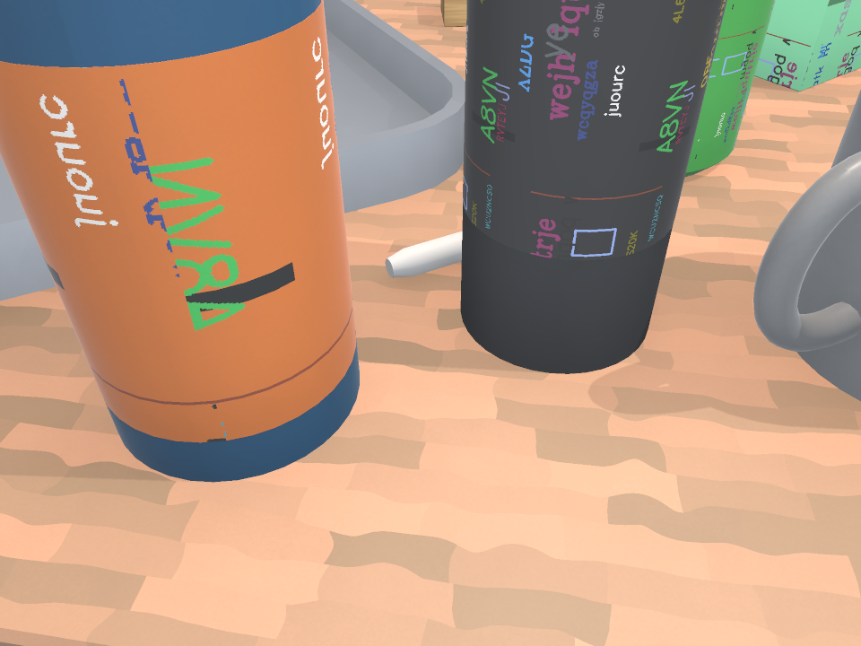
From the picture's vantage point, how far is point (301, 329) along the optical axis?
0.538ft

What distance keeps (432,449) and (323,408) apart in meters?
0.03

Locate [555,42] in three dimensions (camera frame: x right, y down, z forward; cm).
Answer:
(2.6, -5.9, 15.2)

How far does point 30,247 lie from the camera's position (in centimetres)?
23.4

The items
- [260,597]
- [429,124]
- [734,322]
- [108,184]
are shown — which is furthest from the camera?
[429,124]

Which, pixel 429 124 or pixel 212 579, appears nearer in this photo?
pixel 212 579

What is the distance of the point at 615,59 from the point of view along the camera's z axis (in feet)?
0.50

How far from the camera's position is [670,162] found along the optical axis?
17.4cm

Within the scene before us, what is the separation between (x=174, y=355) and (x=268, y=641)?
63 mm

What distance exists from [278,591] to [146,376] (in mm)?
55

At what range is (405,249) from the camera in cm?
24.3

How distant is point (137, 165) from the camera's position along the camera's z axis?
0.412ft

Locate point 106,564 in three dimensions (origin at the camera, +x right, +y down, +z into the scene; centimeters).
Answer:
(-7.3, 5.5, 16.3)

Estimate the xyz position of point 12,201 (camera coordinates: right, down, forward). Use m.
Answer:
(-0.165, -0.048, 0.284)

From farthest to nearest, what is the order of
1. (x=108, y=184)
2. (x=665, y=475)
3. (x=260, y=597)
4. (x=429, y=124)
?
(x=429, y=124) > (x=665, y=475) > (x=260, y=597) > (x=108, y=184)

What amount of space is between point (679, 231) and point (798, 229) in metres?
0.11

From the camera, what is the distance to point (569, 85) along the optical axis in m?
0.16

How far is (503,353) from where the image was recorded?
8.38 inches

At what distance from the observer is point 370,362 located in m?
0.21

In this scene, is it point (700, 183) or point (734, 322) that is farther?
point (700, 183)

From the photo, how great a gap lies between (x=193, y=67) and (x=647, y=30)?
9.1cm

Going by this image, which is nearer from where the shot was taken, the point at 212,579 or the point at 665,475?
the point at 212,579

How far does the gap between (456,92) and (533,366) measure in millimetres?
145
